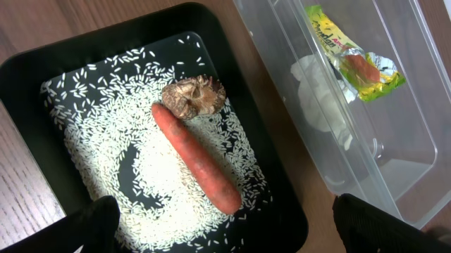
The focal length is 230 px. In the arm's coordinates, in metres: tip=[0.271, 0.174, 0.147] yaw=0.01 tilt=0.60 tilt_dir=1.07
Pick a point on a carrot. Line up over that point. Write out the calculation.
Carrot: pixel (218, 188)
Spot straight below the gripper: (179, 166)
Error right in the image: about 0.034 m
Error up in the image: about -0.019 m
Image right, in the arm's axes = (cos(yaw), sin(yaw)) = (cos(0.01), sin(0.01)) = (1.000, 0.010)
Image up, in the arm's axes = (-sin(yaw), cos(yaw)) = (-0.010, 1.000)
Move = error right * image right + error up * image up = 0.034 * (1.000, 0.010) + (-0.019) * (-0.010, 1.000) = (0.034, -0.019) m
Target = tip + move = (0.271, 0.174) + (0.034, -0.019) = (0.305, 0.155) m
Distance to move = sqrt(0.034^2 + (-0.019)^2) = 0.039 m
Lined up to begin with (within 0.02 m)? 0.039 >= 0.02, so no
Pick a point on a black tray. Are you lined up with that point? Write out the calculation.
Black tray: pixel (279, 235)
Spot straight below the gripper: (179, 166)
Error right in the image: about 0.113 m
Error up in the image: about -0.081 m
Image right, in the arm's axes = (cos(yaw), sin(yaw)) = (cos(0.01), sin(0.01)) = (1.000, 0.010)
Image up, in the arm's axes = (-sin(yaw), cos(yaw)) = (-0.010, 1.000)
Move = error right * image right + error up * image up = 0.113 * (1.000, 0.010) + (-0.081) * (-0.010, 1.000) = (0.114, -0.080) m
Target = tip + move = (0.271, 0.174) + (0.114, -0.080) = (0.385, 0.094) m
Distance to move = sqrt(0.114^2 + (-0.080)^2) = 0.139 m
Lined up (within 0.02 m)? 0.139 >= 0.02, so no
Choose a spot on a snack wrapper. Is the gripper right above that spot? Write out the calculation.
Snack wrapper: pixel (368, 70)
Spot straight below the gripper: (179, 166)
Error right in the image: about 0.176 m
Error up in the image: about 0.099 m
Image right, in the arm's axes = (cos(yaw), sin(yaw)) = (cos(0.01), sin(0.01)) = (1.000, 0.010)
Image up, in the arm's axes = (-sin(yaw), cos(yaw)) = (-0.010, 1.000)
Move = error right * image right + error up * image up = 0.176 * (1.000, 0.010) + 0.099 * (-0.010, 1.000) = (0.175, 0.101) m
Target = tip + move = (0.271, 0.174) + (0.175, 0.101) = (0.446, 0.275) m
Distance to move = sqrt(0.175^2 + 0.101^2) = 0.202 m
Lined up (within 0.02 m)? 0.202 >= 0.02, so no
